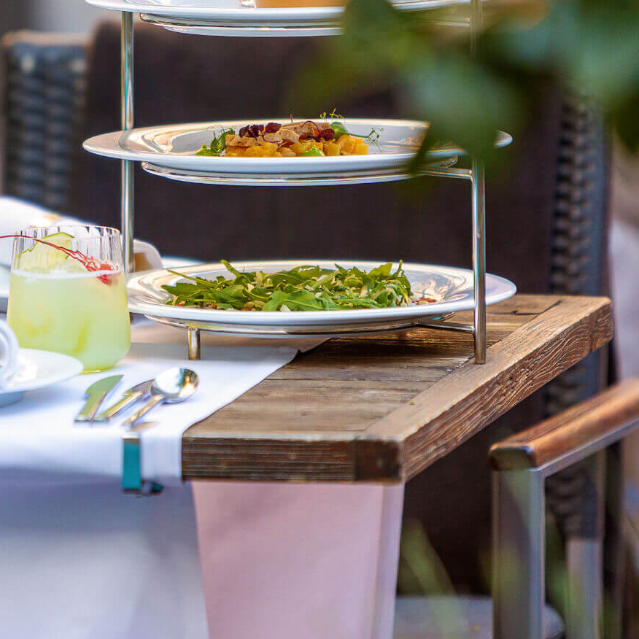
1. Tell me the actual length of the white dinner plate at (288, 168).
0.9 ft.
2. what length is the bottom tier plate at (314, 322)
0.8 ft.
